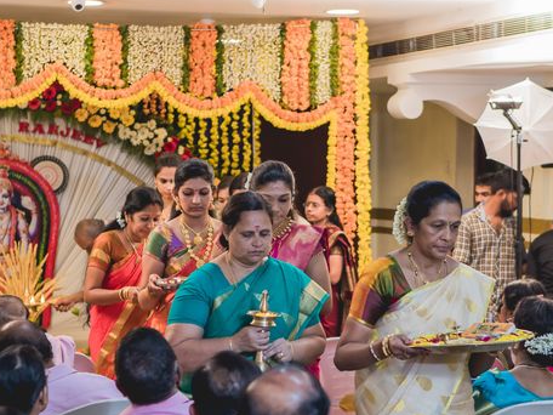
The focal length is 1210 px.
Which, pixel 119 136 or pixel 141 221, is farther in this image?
pixel 119 136

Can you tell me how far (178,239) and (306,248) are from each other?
0.68m

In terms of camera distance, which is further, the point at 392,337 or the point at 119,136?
the point at 119,136

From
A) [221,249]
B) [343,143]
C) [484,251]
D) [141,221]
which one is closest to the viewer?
[221,249]

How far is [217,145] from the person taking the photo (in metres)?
10.0

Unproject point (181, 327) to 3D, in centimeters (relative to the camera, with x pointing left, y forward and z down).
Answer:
(31, 397, 39)

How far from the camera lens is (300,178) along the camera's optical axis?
10748 mm

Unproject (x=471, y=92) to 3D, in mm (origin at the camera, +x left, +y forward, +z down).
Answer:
(-1723, 10702, -1014)

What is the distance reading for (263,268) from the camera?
409cm

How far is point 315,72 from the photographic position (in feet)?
30.8

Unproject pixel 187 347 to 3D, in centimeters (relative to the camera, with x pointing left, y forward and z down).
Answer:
(29, 394, 46)

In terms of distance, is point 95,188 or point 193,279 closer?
point 193,279

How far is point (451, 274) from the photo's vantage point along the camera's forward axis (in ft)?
13.1

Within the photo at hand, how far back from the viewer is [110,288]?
20.1 feet

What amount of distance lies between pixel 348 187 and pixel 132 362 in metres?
6.09

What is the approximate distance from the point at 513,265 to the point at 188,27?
313cm

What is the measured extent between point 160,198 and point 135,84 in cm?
329

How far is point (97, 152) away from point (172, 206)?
4.52m

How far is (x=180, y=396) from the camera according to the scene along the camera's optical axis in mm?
3583

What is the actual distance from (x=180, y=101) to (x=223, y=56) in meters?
0.49

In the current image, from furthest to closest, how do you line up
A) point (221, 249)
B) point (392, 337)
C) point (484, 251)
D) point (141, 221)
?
1. point (484, 251)
2. point (141, 221)
3. point (221, 249)
4. point (392, 337)

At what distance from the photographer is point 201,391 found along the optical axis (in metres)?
3.05

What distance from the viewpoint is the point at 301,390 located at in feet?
8.06
